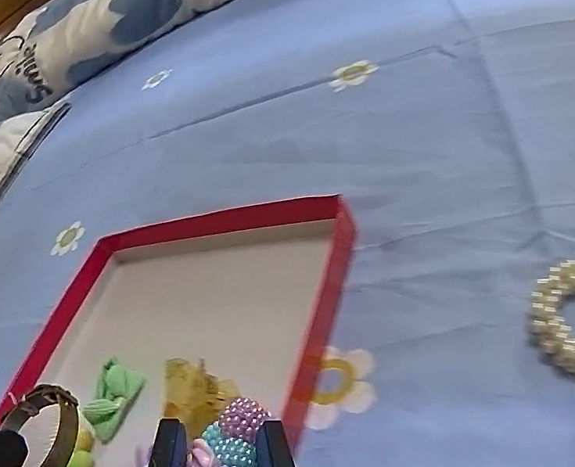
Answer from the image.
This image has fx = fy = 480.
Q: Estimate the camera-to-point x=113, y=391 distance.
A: Approx. 0.258m.
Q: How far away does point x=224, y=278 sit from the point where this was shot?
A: Approx. 0.309m.
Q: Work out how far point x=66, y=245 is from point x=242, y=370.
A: Approx. 0.282m.
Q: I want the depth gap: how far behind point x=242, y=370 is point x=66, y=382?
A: Approx. 0.053m.
